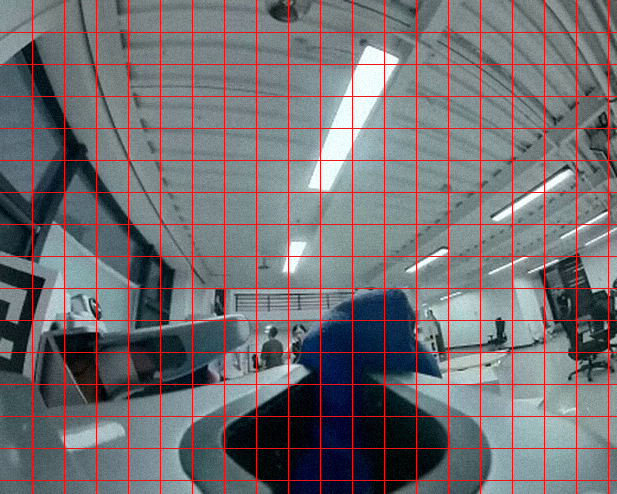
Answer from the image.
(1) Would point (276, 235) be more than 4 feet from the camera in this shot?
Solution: yes
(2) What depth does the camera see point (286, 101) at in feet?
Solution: 4.8
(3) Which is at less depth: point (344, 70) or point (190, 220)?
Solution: point (344, 70)
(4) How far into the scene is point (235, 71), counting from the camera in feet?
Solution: 4.0
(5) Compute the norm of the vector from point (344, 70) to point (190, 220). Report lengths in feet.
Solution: 7.9
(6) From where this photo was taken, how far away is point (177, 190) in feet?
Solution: 7.3
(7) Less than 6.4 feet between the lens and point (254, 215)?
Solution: no
